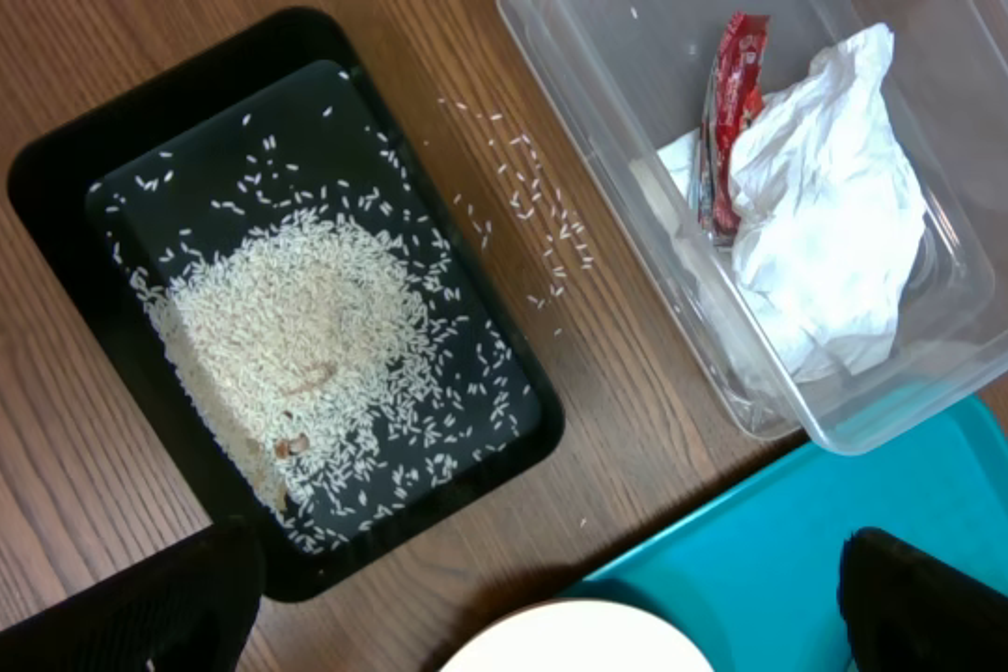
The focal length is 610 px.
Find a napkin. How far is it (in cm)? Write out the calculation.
Pixel: (833, 223)
Opposite edges: (798, 82), (855, 371)
Span in pixels = sqrt((855 - 798)^2 + (371 - 82)^2) = 295 px
Real span: about 16.4 cm
Depth = focal length * real span / span in pixels = 610 * 16.4 / 295 = 33.9 cm
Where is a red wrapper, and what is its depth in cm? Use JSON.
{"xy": [730, 112], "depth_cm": 34.1}
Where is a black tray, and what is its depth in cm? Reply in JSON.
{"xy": [68, 168], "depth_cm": 31.8}
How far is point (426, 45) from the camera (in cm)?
35.3
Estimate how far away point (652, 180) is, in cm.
33.1
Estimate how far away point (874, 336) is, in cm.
33.6
